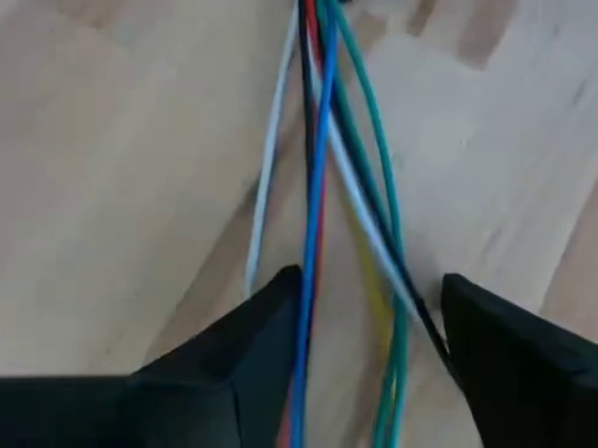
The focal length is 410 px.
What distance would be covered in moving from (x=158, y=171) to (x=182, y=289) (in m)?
0.03

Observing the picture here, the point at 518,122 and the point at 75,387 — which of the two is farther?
the point at 518,122

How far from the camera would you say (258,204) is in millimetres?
103

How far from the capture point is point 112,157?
106mm

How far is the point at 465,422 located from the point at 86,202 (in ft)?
0.35

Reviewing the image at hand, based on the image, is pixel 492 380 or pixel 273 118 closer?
pixel 492 380

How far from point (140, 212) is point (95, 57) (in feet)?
0.14

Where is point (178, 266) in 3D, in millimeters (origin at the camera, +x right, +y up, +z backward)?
(-29, -10, -102)

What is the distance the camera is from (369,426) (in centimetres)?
9.6

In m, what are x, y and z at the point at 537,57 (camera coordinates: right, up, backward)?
(0.063, 0.044, -0.100)

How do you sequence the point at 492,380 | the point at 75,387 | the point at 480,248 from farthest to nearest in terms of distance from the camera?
1. the point at 480,248
2. the point at 492,380
3. the point at 75,387

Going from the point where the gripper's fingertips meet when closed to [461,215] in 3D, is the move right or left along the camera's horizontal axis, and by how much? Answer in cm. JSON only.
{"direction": "right", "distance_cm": 2.0}

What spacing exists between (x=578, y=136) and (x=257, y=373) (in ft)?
0.32

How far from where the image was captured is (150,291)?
101 millimetres

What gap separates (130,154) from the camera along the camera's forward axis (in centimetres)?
10.6

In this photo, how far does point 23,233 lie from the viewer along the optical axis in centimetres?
10.5

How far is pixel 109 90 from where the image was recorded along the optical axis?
0.11m

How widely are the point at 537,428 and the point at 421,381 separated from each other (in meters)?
0.04

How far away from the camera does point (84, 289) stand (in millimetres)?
103

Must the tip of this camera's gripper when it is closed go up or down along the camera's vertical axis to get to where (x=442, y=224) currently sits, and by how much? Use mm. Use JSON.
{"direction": "up", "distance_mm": 19}

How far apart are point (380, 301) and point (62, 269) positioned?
7.8 cm

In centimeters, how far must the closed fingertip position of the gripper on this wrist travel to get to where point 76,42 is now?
10.2

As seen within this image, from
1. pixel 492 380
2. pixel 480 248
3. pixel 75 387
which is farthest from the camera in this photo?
pixel 480 248

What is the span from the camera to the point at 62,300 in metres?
0.10

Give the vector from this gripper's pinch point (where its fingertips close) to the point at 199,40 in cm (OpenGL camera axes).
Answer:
(-4.6, 6.7, 0.0)

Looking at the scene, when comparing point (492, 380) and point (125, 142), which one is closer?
point (492, 380)

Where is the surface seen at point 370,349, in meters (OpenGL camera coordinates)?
(0.018, -0.031, -0.097)
